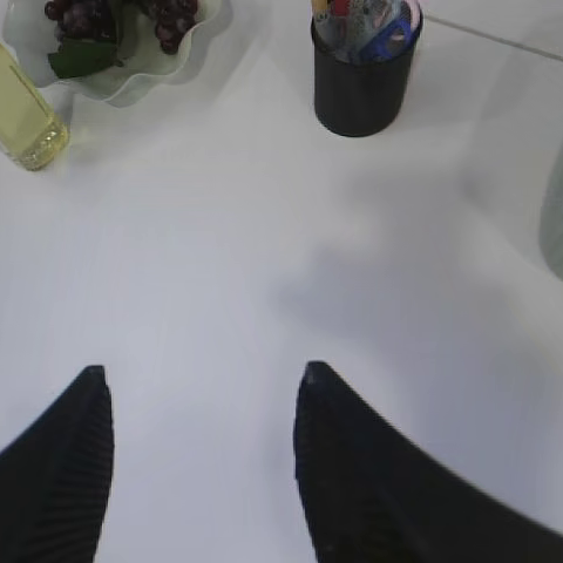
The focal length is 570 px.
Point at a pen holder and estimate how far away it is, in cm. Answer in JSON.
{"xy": [359, 99], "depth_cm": 46.9}
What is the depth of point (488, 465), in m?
0.420
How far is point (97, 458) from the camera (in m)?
0.103
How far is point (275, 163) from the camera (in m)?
0.532
